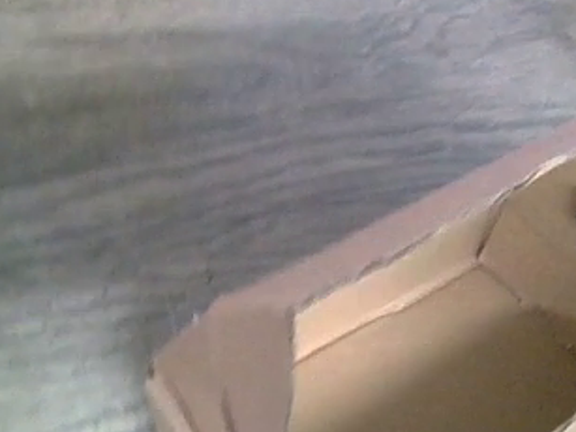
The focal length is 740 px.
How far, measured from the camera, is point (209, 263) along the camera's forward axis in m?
0.326

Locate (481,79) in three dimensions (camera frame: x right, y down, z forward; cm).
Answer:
(10.9, -7.7, 41.0)

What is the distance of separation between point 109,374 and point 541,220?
0.193 meters

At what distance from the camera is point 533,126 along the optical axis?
411mm

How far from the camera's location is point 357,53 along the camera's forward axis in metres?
0.390

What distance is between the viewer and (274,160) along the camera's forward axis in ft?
1.158

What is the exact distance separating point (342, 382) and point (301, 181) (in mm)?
95

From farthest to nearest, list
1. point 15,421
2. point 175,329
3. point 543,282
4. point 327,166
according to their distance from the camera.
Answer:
point 327,166 > point 543,282 > point 175,329 > point 15,421

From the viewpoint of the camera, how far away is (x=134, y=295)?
1.021ft

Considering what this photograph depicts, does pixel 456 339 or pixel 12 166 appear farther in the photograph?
pixel 456 339

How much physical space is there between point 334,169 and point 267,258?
0.193ft

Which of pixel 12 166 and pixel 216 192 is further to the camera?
pixel 216 192

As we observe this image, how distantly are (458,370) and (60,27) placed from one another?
24.2 cm

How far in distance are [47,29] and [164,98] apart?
6.3 cm

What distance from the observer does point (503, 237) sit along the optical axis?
343 millimetres

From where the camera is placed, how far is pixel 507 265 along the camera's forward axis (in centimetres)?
35.0

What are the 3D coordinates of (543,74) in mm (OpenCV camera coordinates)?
(150, -83, 426)

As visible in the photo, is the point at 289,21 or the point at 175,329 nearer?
the point at 175,329

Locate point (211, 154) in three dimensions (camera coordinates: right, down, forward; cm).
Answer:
(-3.6, -2.9, 34.4)

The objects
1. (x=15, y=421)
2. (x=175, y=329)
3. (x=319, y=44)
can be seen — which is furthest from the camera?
(x=319, y=44)

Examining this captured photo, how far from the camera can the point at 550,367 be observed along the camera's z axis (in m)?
0.332

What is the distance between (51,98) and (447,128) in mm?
202

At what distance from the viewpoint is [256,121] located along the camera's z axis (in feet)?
1.172
